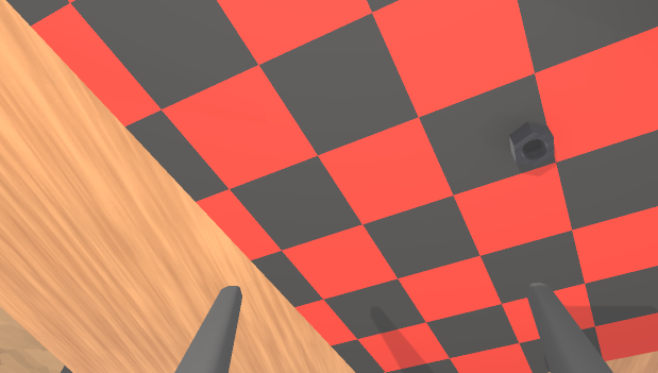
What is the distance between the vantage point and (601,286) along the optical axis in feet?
0.656

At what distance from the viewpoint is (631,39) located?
12.6cm

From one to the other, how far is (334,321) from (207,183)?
10.2 centimetres

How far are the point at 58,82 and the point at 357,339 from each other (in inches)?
7.03

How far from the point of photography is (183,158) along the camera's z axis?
0.167 m

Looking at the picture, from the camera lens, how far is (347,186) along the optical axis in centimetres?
17.0

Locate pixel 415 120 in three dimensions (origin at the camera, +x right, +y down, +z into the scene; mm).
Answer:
(29, -22, 149)

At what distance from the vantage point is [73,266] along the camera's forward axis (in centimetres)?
21.3

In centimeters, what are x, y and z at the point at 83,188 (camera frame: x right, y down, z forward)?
(-9.5, 0.1, 18.1)

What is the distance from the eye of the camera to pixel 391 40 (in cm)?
13.2

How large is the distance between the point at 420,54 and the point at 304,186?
67 millimetres

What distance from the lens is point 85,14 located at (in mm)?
134

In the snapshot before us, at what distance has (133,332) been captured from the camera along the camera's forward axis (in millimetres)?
247
